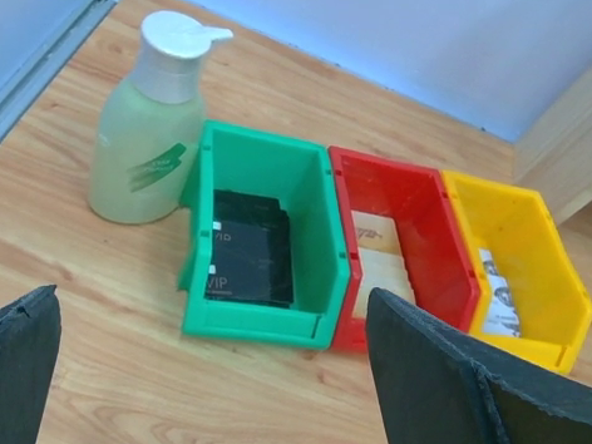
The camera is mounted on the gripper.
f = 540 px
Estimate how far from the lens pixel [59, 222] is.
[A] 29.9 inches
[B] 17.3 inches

B

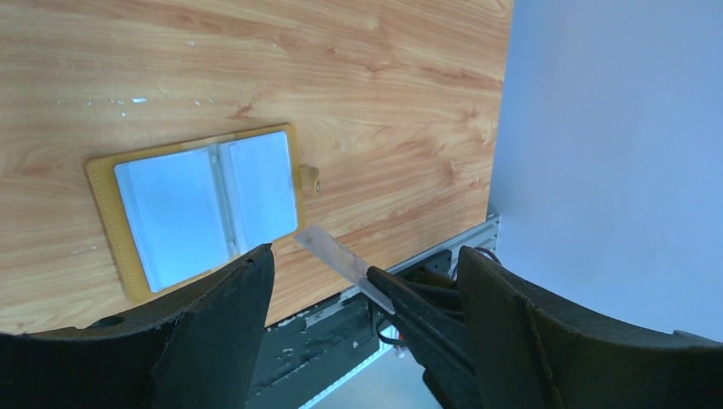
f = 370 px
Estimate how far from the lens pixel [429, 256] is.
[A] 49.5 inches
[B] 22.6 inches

B

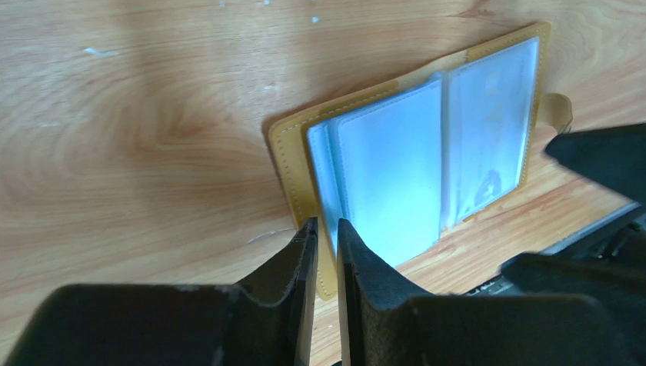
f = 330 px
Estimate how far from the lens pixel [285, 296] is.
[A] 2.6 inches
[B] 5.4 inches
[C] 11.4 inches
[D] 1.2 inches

A

